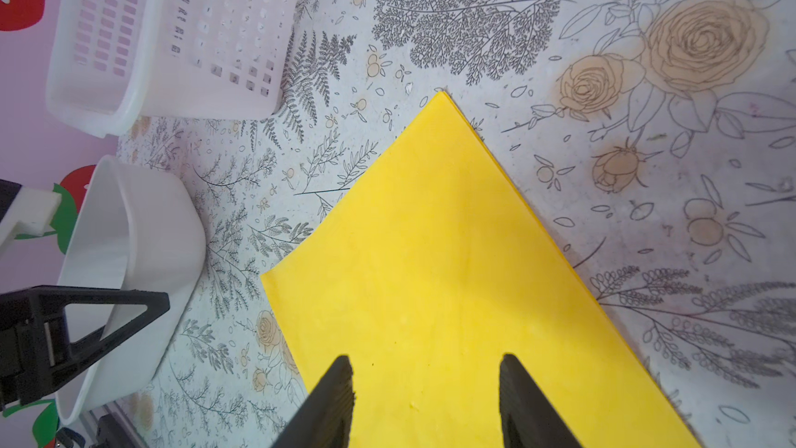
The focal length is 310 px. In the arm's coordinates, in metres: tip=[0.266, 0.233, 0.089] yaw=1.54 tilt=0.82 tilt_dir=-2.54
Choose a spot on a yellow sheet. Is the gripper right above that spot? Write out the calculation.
Yellow sheet: pixel (432, 279)
Where the gripper would land: (502, 326)
Offset right in the picture ≈ -0.040 m
Offset up in the picture ≈ 0.020 m
Picture right, in the arm's axes = (cos(yaw), sin(yaw)) = (cos(1.54), sin(1.54)) = (0.031, 1.000)
Picture up, in the arm's axes = (-sin(yaw), cos(yaw)) = (-1.000, 0.031)
Move = offset right × picture right + offset up × picture up = -0.040 × (0.031, 1.000) + 0.020 × (-1.000, 0.031) = (-0.021, -0.039) m
Goal = tip + move = (0.266, 0.233) + (-0.021, -0.039) = (0.245, 0.194) m
Length of the move = √((-0.021)² + (-0.039)²) = 0.044 m
Lined up (within 0.02 m)? 0.044 ≥ 0.02, so no
